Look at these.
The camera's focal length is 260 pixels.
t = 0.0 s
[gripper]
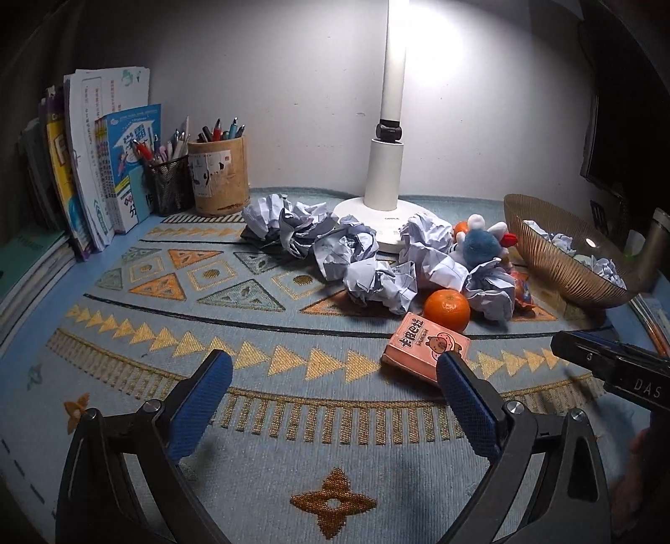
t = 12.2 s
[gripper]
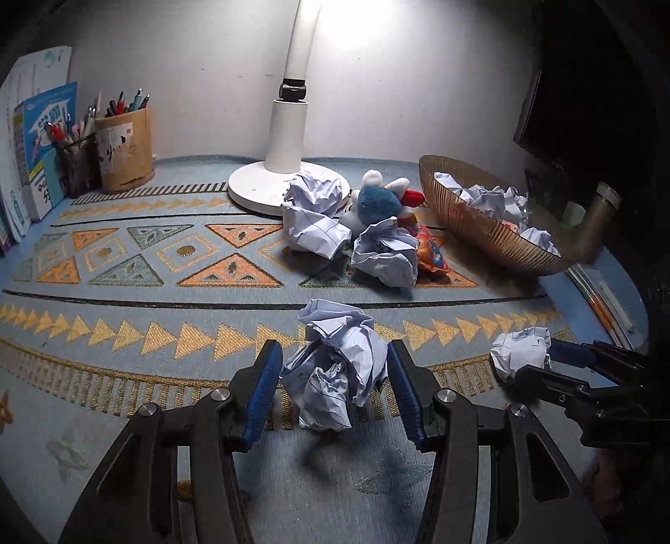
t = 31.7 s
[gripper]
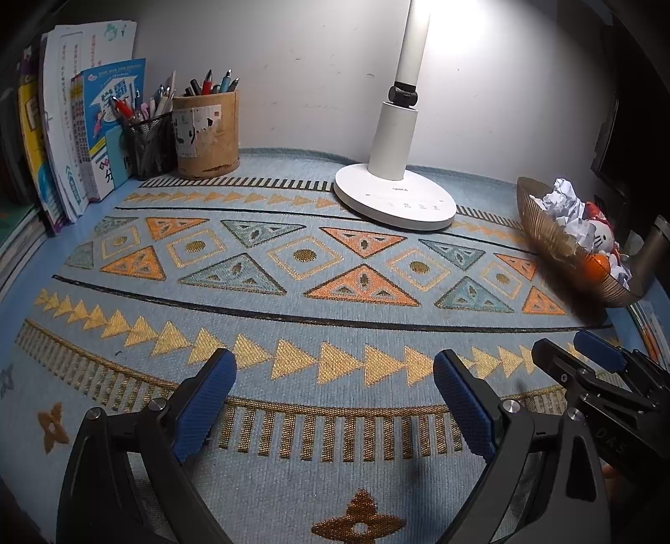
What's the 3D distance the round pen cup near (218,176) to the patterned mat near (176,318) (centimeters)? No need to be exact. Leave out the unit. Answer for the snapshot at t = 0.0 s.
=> 23
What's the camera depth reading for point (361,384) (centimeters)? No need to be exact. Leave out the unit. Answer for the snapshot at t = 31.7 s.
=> 14
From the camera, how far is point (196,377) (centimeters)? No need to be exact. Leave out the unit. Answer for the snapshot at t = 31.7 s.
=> 8
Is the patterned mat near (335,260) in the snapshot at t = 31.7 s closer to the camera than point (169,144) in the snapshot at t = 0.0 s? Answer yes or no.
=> yes
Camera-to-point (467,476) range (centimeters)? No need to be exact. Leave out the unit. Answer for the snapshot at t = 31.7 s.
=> 10
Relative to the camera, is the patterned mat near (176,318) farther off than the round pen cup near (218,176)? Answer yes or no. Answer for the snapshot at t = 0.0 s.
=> no
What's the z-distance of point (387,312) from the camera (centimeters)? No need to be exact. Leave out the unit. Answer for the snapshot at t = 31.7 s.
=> 18
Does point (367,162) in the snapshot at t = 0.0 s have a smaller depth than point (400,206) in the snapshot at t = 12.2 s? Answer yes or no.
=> no
